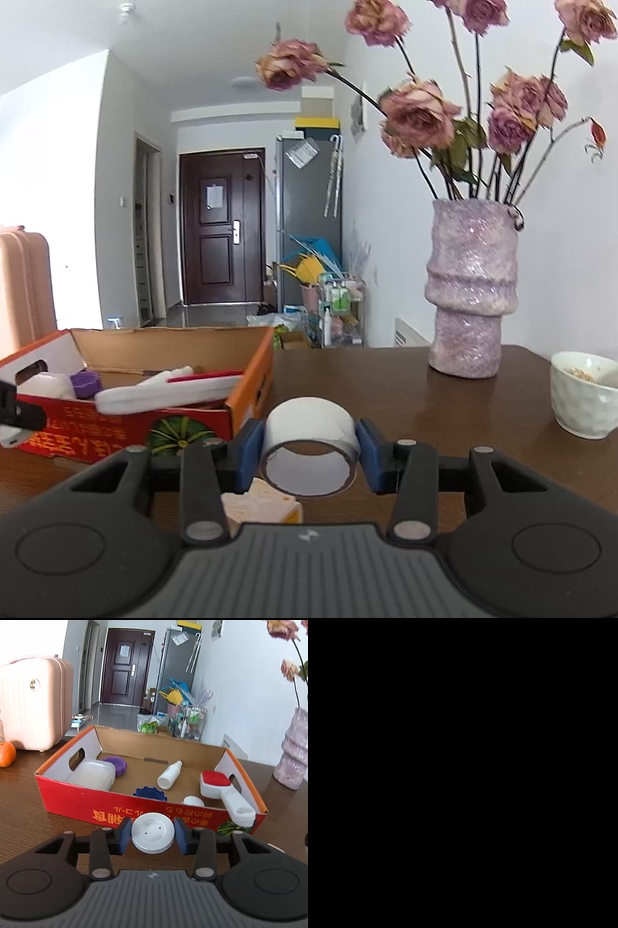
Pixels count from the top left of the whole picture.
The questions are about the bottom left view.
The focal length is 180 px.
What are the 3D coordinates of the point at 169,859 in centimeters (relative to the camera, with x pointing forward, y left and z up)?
(21.3, -2.0, -11.2)

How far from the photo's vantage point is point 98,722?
303.2 cm

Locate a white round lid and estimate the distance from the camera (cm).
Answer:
[152,833], 14.0 cm

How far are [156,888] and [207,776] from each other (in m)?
0.29

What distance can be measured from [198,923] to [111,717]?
3630 mm

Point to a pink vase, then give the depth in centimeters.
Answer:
[300,752], 37.6 centimeters

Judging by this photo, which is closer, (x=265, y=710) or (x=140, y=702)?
(x=265, y=710)

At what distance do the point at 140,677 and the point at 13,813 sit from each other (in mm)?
4559

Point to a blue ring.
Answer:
(148,792)

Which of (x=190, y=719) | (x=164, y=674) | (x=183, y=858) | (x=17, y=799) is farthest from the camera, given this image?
(x=164, y=674)

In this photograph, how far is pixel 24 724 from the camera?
33.2 cm

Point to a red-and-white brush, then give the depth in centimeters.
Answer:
(223,790), 25.4 centimeters

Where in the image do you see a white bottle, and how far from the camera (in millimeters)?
[169,775], 337 millimeters

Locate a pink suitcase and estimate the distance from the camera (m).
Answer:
(24, 705), 0.306 m

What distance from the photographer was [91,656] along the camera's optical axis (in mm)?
3024

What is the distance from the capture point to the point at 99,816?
8.98 inches

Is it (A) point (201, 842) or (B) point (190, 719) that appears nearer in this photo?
(A) point (201, 842)

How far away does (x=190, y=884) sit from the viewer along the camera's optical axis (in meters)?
0.05

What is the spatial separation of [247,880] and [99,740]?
1.367 ft

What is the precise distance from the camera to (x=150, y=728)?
7.951ft

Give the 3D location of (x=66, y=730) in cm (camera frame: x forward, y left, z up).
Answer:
(43.8, 24.2, 12.2)

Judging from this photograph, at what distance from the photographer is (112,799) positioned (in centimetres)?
20.6

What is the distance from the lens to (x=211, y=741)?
5.526 feet
